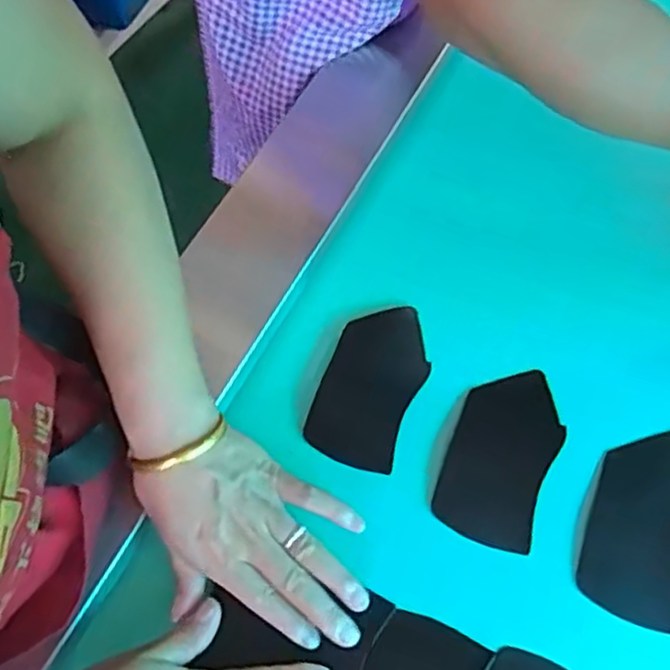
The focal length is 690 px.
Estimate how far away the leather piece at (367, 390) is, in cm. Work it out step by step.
Opposite edges: (404, 306), (342, 464)
Physical size ≈ 12.7 cm
Size in the image = sqrt((404 - 342)^2 + (464 - 306)^2) = 170 px
Depth = focal length * physical size / size in the image = 690 * 12.7 / 170 = 51.5 cm
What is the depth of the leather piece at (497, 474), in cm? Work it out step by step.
Opposite edges: (538, 370), (482, 544)
Physical size ≈ 12.9 cm
Size in the image = sqrt((538 - 482)^2 + (544 - 370)^2) = 183 px
Depth = focal length * physical size / size in the image = 690 * 12.9 / 183 = 48.6 cm
